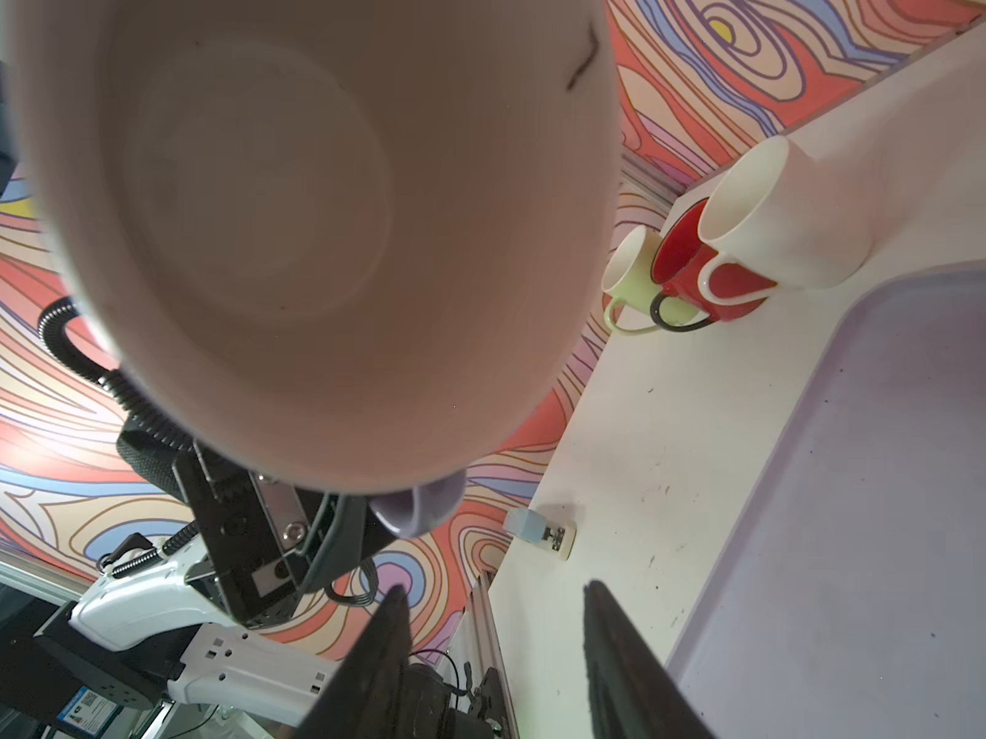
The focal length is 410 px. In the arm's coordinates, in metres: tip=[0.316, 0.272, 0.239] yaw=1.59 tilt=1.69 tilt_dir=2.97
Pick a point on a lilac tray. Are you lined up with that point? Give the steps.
Lilac tray: pixel (900, 609)
Spot straight below the gripper: below the image
Error right in the image ~ 0.033 m
Error up in the image ~ 0.088 m
Image right, in the arm's axes = (cos(yaw), sin(yaw)) = (cos(1.59), sin(1.59)) = (-0.019, 1.000)
Image up, in the arm's axes = (-sin(yaw), cos(yaw)) = (-1.000, -0.019)
Move = error right * image right + error up * image up = 0.033 * (-0.019, 1.000) + 0.088 * (-1.000, -0.019) = (-0.089, 0.031) m
Target = tip + move = (0.316, 0.272) + (-0.089, 0.031) = (0.227, 0.303) m
Distance to move = sqrt((-0.089)**2 + 0.031**2) = 0.094 m
Lined up (within 0.02 m)? 0.094 >= 0.02, so no
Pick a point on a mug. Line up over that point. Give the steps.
Mug: pixel (781, 222)
Spot straight below the gripper: below the image
Error right in the image ~ 0.191 m
Error up in the image ~ 0.227 m
Image right, in the arm's axes = (cos(yaw), sin(yaw)) = (cos(1.59), sin(1.59)) = (-0.019, 1.000)
Image up, in the arm's axes = (-sin(yaw), cos(yaw)) = (-1.000, -0.019)
Move = error right * image right + error up * image up = 0.191 * (-0.019, 1.000) + 0.227 * (-1.000, -0.019) = (-0.231, 0.187) m
Target = tip + move = (0.316, 0.272) + (-0.231, 0.187) = (0.085, 0.459) m
Distance to move = sqrt((-0.231)**2 + 0.187**2) = 0.297 m
Lined up to begin with (within 0.02 m)? 0.297 >= 0.02, so no
